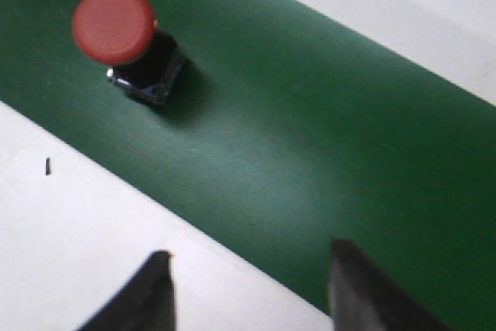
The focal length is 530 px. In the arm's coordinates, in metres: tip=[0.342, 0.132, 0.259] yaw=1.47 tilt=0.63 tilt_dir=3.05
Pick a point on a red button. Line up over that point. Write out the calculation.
Red button: at (115, 23)
Where the gripper would land: (262, 289)
Offset right in the image ≈ -0.061 m
Offset up in the image ≈ 0.112 m
Image right, in the arm's axes = (cos(yaw), sin(yaw)) = (cos(1.47), sin(1.47)) = (0.101, 0.995)
Image up, in the arm's axes = (-sin(yaw), cos(yaw)) = (-0.995, 0.101)
Move = offset right × image right + offset up × image up = -0.061 × (0.101, 0.995) + 0.112 × (-0.995, 0.101) = (-0.118, -0.049) m
New position = tip + move = (0.342, 0.132) + (-0.118, -0.049) = (0.224, 0.083) m
Length of the move = √((-0.118)² + (-0.049)²) = 0.128 m
Lined up before the move (within 0.02 m)? 0.128 ≥ 0.02, so no
